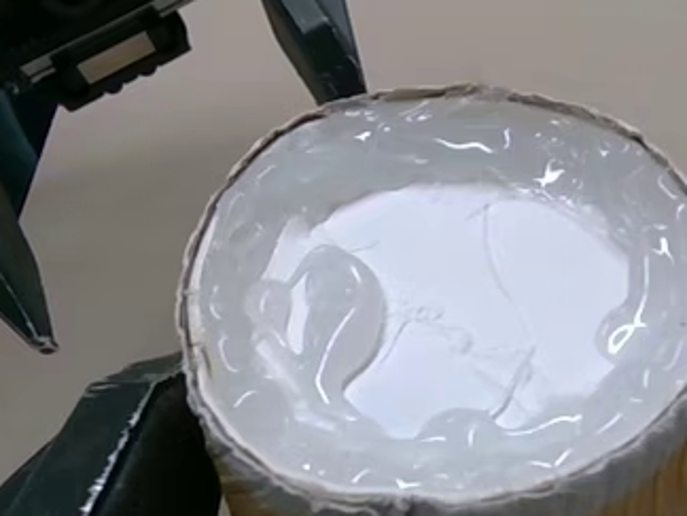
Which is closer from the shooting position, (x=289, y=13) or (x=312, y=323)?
(x=312, y=323)

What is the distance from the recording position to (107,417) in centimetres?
7.9

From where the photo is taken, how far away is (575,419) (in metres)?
0.071

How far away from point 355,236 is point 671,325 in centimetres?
3.4

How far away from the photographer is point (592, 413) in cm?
7.1

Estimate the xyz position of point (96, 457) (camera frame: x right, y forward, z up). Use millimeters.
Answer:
(-21, 72, -17)

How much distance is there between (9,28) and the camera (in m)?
0.203

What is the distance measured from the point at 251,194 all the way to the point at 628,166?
0.041 m

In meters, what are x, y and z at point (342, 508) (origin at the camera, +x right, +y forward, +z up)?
(0.000, 0.066, -0.020)

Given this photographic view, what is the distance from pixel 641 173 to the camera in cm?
9.0

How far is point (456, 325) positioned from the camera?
0.266 feet

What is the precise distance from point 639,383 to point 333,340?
2.9 cm

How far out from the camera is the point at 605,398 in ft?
0.235

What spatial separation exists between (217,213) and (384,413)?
29 mm

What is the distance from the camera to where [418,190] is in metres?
0.093

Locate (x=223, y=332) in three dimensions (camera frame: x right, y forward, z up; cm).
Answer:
(-1.1, 8.0, -0.7)

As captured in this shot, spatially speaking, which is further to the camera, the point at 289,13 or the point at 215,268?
the point at 289,13

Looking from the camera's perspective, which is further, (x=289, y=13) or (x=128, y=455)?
(x=289, y=13)

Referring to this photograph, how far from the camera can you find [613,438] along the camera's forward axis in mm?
68

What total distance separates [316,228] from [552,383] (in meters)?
0.030
